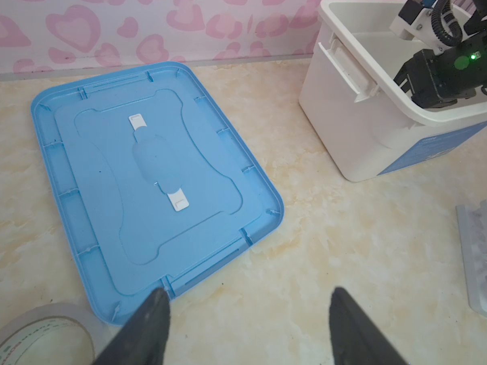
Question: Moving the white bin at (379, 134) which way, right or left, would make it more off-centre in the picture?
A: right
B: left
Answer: A: right

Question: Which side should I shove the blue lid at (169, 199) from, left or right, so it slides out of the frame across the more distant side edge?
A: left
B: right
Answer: A: left

